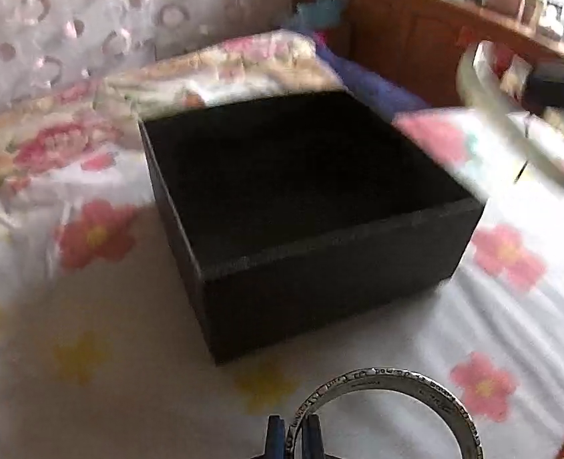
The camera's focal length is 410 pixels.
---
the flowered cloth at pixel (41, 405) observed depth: 0.15 metres
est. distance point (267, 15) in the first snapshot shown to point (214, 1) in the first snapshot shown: 0.31 metres
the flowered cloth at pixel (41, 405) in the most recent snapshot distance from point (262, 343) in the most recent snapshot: 0.10 metres
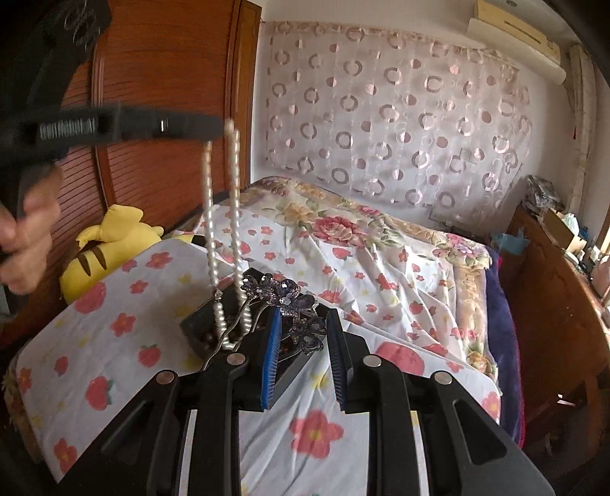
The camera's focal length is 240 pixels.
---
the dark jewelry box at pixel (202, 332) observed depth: 0.26 metres
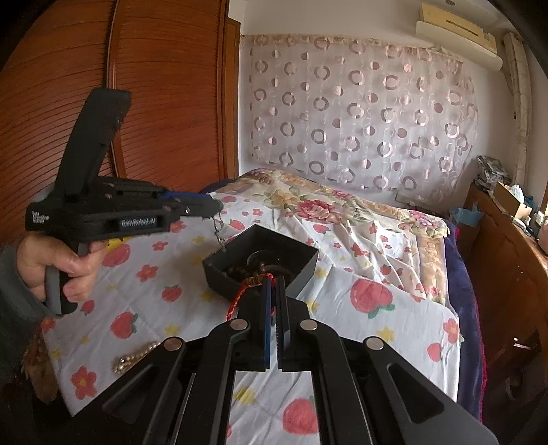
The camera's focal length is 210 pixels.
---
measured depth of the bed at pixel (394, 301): 0.30 metres
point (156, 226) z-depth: 0.13 metres
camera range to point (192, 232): 0.45 metres
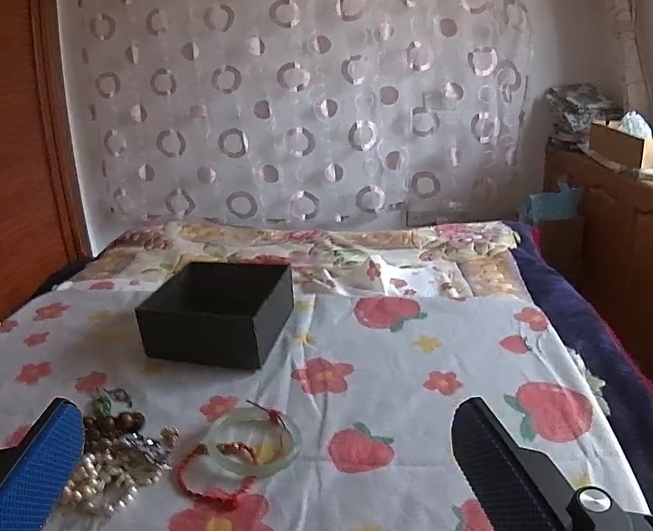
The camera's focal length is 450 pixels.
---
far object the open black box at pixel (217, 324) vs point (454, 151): point (454, 151)
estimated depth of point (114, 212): 2.31 metres
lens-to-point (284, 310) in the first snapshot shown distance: 0.15 metres
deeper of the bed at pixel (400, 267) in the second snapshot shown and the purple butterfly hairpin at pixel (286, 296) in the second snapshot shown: the bed
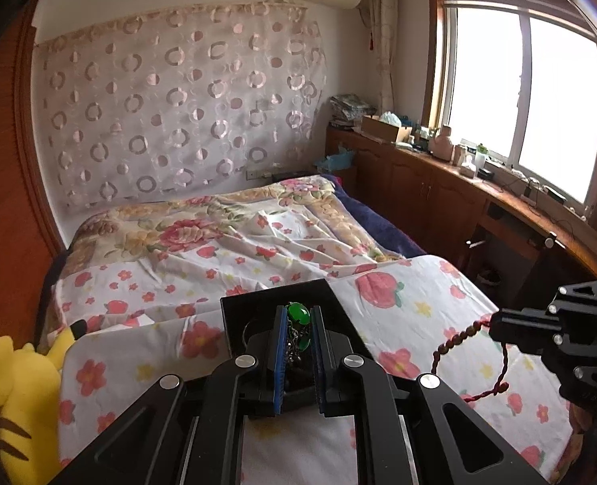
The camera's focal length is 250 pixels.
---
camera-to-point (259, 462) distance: 0.16 metres
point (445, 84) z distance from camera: 1.39 metres
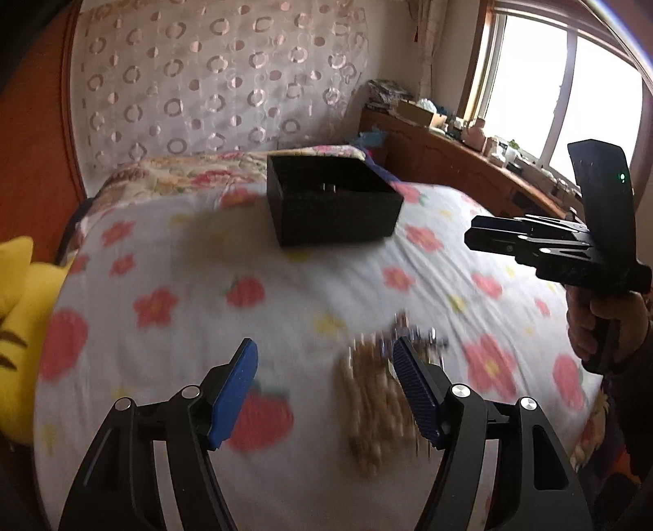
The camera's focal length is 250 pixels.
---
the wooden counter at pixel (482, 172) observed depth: 1.15 metres
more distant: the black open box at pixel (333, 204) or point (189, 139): point (189, 139)
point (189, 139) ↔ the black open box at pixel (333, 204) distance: 1.92 metres
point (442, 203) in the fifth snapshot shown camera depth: 1.26 metres
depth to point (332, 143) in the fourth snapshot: 2.16 metres
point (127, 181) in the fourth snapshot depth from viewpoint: 2.24 metres
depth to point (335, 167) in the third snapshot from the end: 2.21 metres
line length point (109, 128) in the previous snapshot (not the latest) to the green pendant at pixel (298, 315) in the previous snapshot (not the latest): 1.95 metres
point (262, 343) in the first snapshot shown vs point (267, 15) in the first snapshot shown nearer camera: point (262, 343) in the first snapshot shown
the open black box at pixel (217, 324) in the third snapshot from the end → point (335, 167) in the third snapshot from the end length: 1.89 metres
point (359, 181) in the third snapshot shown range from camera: 1.89 metres
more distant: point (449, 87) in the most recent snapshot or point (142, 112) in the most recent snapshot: point (449, 87) in the most recent snapshot
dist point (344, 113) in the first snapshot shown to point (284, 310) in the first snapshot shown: 0.14 metres
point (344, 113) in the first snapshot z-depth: 0.25 metres
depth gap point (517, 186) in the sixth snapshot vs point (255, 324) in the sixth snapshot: 0.80 metres
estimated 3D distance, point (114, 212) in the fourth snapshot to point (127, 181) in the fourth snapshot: 0.20 metres
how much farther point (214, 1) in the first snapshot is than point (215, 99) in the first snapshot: 0.80 metres
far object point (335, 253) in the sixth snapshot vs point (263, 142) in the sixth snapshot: point (263, 142) in the sixth snapshot
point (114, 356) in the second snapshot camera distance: 0.22 metres
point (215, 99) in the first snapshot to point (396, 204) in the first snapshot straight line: 0.84 metres
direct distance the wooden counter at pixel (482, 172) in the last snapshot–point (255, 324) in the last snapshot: 1.50 metres
